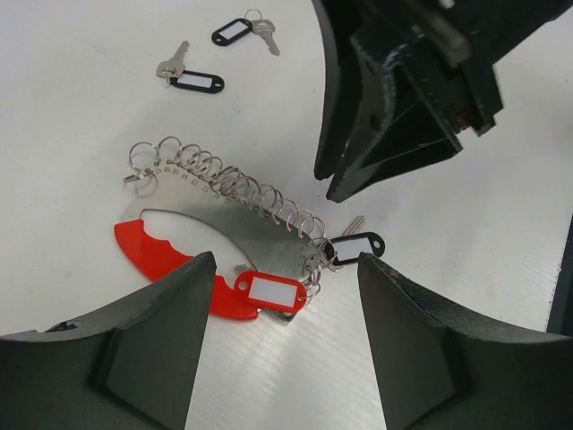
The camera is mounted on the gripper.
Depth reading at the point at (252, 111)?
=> Close to 31.0 cm.
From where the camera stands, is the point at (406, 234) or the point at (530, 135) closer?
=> The nearer one is the point at (406, 234).
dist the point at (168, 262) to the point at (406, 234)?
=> approx 18.0 cm
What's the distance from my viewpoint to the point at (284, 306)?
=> The depth is 22.7 cm.
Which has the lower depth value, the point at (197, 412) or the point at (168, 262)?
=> Closer: the point at (197, 412)
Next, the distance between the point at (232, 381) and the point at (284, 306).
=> Roughly 5.5 cm.
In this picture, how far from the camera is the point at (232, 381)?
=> That's 21.3 cm.
